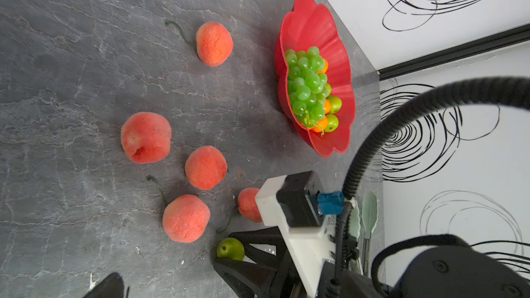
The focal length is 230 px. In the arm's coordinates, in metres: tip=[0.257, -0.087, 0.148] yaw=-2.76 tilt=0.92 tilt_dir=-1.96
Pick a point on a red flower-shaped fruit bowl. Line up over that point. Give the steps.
Red flower-shaped fruit bowl: pixel (311, 22)
Going straight down, the gripper lands at: (115, 233)
Gap right in the image ≈ 0.294 m
Gap up in the image ≈ 0.306 m
Image right, in the arm's axes = (cos(yaw), sin(yaw)) = (cos(-2.76), sin(-2.76)) = (-0.928, -0.372)
Image up, in the arm's axes = (-sin(yaw), cos(yaw)) = (0.372, -0.928)
Move = gap right × image right + gap up × image up = 0.294 × (-0.928, -0.372) + 0.306 × (0.372, -0.928) = (-0.159, -0.393) m
Goal = tip + move = (0.257, -0.087) + (-0.159, -0.393) = (0.098, -0.480) m
Distance to move = √((-0.159)² + (-0.393)²) = 0.424 m
Lined up to begin with (within 0.02 m)? 0.424 ≥ 0.02, so no
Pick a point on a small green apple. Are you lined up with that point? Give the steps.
Small green apple: pixel (230, 249)
Going straight down, the gripper lands at: (115, 233)
Gap right in the image ≈ 0.111 m
Gap up in the image ≈ -0.026 m
Image right, in the arm's axes = (cos(yaw), sin(yaw)) = (cos(-2.76), sin(-2.76)) = (-0.928, -0.372)
Image up, in the arm's axes = (-sin(yaw), cos(yaw)) = (0.372, -0.928)
Move = gap right × image right + gap up × image up = 0.111 × (-0.928, -0.372) + (-0.026) × (0.372, -0.928) = (-0.113, -0.017) m
Goal = tip + move = (0.257, -0.087) + (-0.113, -0.017) = (0.144, -0.104) m
Distance to move = √((-0.113)² + (-0.017)²) = 0.114 m
Lined up (within 0.02 m)? 0.114 ≥ 0.02, so no
